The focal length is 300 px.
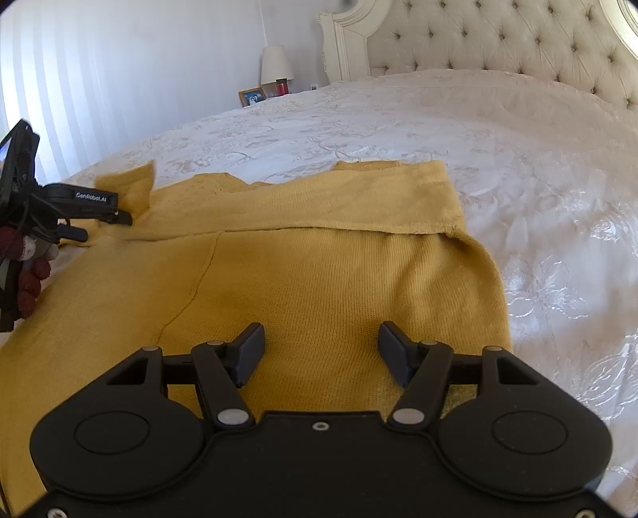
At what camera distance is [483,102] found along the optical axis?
25.30 inches

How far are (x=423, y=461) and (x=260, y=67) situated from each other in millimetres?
2075

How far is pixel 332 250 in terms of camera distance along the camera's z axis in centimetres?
19.7

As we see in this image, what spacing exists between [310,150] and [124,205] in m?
0.274

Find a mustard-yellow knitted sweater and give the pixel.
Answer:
[338, 279]

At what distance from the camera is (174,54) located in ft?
3.925

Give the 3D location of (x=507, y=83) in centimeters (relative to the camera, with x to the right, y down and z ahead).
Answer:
(58.3, -56.4, 66.9)

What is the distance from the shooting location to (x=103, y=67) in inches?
37.09

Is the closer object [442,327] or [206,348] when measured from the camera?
[206,348]

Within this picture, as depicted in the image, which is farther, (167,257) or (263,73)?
(263,73)

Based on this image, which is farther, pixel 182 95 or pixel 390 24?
pixel 182 95

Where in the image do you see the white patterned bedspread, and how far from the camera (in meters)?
(538, 159), 0.326 meters

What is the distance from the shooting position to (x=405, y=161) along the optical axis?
1.134 ft

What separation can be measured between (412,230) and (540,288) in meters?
0.098

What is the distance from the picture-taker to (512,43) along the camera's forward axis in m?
0.722

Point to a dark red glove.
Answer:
(28, 279)

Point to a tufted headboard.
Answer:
(498,36)

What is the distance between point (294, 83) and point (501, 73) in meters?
1.257

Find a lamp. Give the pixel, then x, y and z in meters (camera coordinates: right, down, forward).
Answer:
(276, 66), at (-0.262, -1.146, 1.442)

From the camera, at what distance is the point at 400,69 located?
1.111 meters

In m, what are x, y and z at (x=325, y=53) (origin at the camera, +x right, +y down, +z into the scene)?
(0.019, -1.124, 1.306)

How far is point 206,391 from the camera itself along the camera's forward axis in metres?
0.066
